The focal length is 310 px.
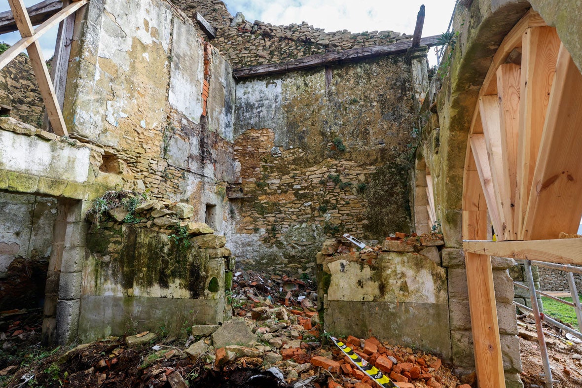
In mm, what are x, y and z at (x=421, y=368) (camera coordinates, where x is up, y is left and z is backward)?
(-1873, -1408, -3347)

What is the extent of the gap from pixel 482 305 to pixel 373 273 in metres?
1.21

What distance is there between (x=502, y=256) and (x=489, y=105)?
141 centimetres

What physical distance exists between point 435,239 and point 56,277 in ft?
17.7

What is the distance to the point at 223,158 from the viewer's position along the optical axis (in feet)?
29.1

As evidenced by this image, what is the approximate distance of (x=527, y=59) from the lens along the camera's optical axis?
177 centimetres

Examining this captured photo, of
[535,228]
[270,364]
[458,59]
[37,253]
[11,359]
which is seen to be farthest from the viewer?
[37,253]

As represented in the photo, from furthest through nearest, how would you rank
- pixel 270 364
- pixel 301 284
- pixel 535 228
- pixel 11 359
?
pixel 301 284
pixel 11 359
pixel 270 364
pixel 535 228

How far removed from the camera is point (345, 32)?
29.3 ft

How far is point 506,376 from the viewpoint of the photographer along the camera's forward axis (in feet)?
11.3

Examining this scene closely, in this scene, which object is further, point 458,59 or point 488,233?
point 488,233

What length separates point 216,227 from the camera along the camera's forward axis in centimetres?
844

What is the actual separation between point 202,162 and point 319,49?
189 inches

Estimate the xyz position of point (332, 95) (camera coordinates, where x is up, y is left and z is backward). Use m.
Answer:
(2.80, -1.18, -8.69)

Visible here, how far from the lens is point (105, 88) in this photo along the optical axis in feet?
17.6

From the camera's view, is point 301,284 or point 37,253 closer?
point 37,253

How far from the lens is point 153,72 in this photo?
21.3ft

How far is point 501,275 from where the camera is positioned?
355cm

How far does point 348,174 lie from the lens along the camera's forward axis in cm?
828

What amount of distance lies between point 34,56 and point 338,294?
5.17 metres

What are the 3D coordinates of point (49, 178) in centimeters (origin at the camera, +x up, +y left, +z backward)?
(21, 321, -427)

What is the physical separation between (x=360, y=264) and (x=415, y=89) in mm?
5771

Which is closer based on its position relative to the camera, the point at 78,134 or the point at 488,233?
the point at 488,233
